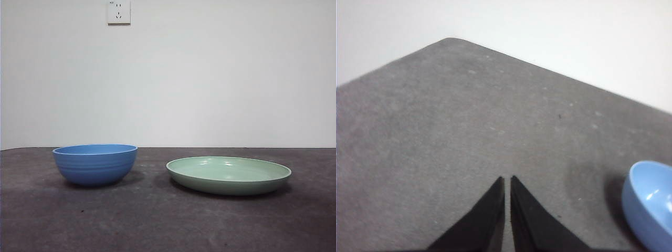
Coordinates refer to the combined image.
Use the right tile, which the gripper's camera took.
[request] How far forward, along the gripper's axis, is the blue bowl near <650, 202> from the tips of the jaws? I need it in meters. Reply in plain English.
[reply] The forward offset of the blue bowl near <650, 202> from the gripper's fingertips along the approach axis is 0.155 m.
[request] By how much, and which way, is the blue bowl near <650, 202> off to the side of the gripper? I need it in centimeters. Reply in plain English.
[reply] Measured left/right from the fingertips, the blue bowl near <650, 202> sits 18.6 cm to the right.
